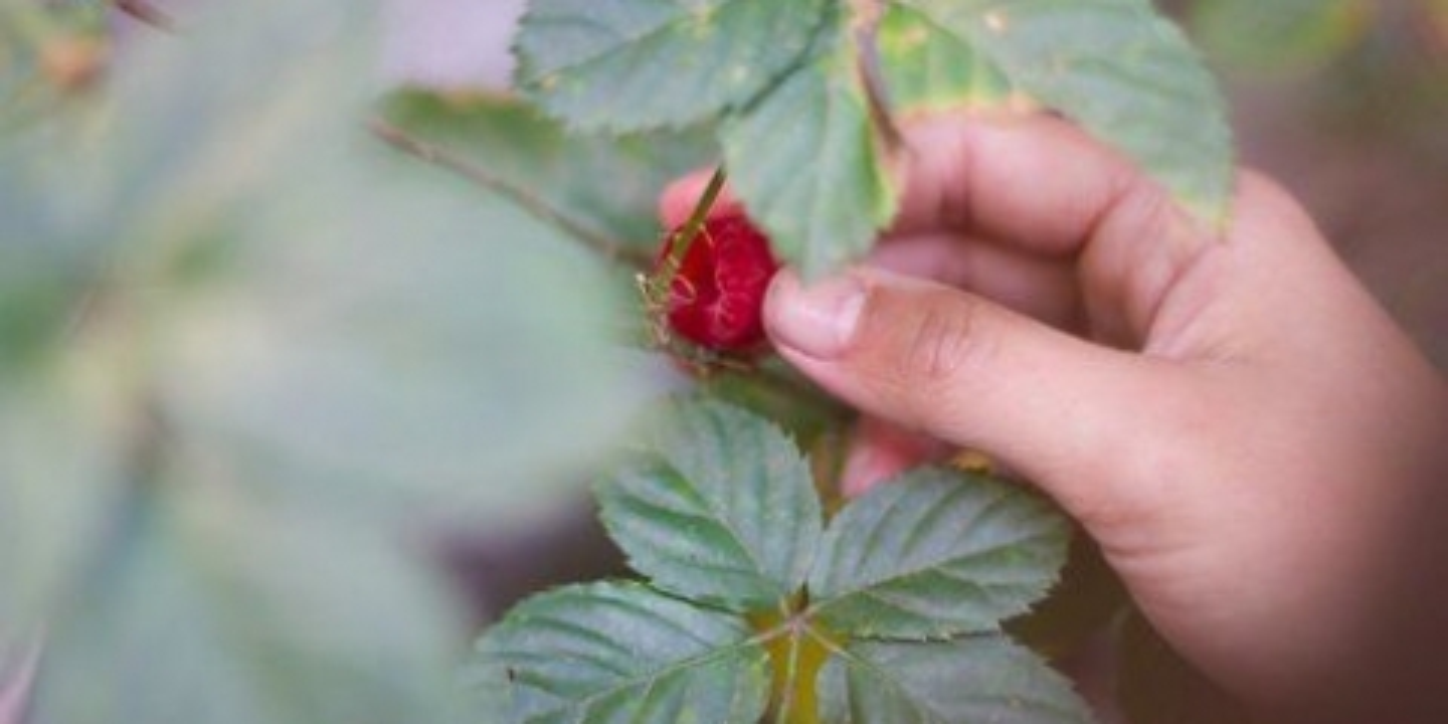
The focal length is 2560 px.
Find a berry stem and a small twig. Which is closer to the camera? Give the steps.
Berry stem: at (686, 239), depth ≈ 33.1 cm
Small twig: at (511, 194), depth ≈ 28.7 cm
Depths: 28.7 < 33.1
Closer: small twig
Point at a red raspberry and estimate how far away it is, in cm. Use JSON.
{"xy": [722, 285], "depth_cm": 36.5}
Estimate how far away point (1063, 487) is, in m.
0.370
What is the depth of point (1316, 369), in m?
0.389
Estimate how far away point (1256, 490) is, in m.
0.375
